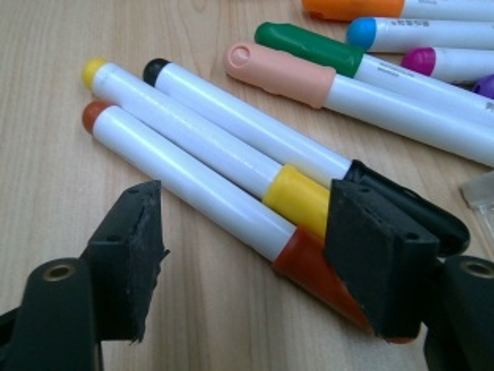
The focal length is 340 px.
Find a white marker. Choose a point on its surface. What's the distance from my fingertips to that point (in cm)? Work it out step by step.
Where the fingertips would meet: at (242, 201), depth ≈ 11.2 cm
White marker: at (458, 67), depth ≈ 15.0 cm
Forward = object depth - fingertip depth = 15.0 - 11.2 = 3.8 cm
Right of the fingertips ≈ 9.9 cm
Down from the fingertips ≈ -5.7 cm
Total distance = √(forward² + right² + down²) = √(3.8² + 9.9² + (-5.7)²) = 12.0 cm
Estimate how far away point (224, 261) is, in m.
0.121
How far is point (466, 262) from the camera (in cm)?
6.4
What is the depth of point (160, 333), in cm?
11.0
